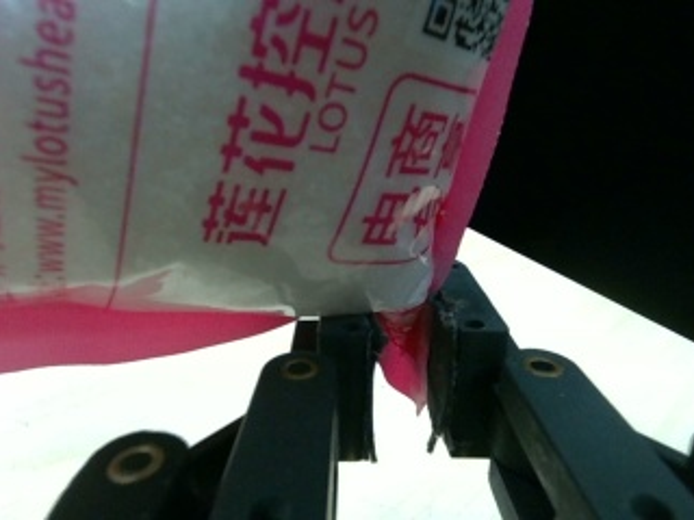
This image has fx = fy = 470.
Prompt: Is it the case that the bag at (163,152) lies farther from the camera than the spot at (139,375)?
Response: No.

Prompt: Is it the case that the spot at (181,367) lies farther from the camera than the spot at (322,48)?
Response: Yes.

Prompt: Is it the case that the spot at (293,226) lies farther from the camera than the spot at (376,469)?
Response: No.

